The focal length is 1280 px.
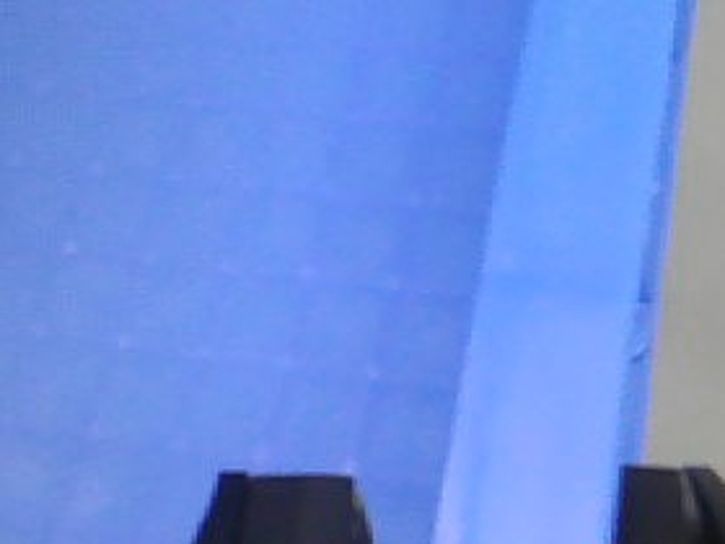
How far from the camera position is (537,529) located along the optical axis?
0.406 ft

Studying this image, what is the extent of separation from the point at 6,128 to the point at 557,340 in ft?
0.714

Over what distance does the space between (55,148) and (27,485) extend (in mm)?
83

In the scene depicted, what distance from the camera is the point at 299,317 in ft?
0.974

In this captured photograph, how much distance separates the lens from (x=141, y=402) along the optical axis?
0.957 feet

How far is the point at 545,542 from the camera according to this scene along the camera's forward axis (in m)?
0.122

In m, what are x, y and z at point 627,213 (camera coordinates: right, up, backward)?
(0.032, 0.007, -0.153)

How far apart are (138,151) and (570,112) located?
0.174 metres

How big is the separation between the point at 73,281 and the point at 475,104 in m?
0.105

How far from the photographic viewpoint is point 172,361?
0.295m

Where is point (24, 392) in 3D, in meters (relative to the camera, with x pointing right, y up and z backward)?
(-0.075, -0.027, -0.295)

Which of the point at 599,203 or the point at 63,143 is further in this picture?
the point at 63,143

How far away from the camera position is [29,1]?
0.343 meters

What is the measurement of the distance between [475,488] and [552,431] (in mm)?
10

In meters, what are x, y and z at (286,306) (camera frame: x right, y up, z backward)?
(-0.017, -0.008, -0.298)

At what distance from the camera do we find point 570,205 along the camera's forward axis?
0.506 ft

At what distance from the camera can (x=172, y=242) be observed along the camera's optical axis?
0.302m

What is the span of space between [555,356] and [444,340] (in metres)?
0.148

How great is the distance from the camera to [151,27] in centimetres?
33.2

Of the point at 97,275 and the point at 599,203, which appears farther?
the point at 97,275

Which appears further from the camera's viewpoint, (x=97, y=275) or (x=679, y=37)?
(x=97, y=275)
